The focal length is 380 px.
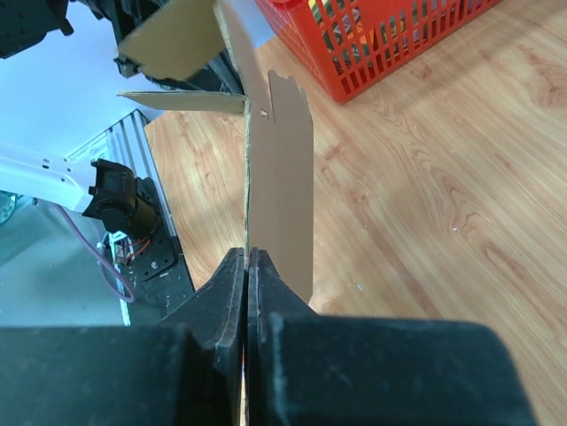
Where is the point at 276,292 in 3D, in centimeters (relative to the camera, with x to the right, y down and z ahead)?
(-0.2, 2.0, 9.6)

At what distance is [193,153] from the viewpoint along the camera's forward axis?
27.28 inches

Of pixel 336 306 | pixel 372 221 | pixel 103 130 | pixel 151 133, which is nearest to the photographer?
pixel 336 306

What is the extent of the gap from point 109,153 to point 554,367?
792 mm

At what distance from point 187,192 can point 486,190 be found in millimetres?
448

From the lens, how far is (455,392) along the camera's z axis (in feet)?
0.10

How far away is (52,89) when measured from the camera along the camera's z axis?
0.70 m

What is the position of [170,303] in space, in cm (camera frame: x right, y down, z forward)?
(-17.2, 13.7, 56.5)

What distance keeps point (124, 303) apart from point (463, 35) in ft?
2.20

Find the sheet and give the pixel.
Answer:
(282, 177)

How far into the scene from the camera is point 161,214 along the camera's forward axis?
2.122 feet

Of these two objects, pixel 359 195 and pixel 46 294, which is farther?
pixel 46 294

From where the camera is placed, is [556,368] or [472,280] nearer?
[556,368]

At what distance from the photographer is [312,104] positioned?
641 mm

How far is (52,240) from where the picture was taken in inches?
28.45

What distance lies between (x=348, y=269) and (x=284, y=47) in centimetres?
45.7

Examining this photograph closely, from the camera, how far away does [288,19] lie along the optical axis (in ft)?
1.55

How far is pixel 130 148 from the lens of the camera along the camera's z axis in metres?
0.76
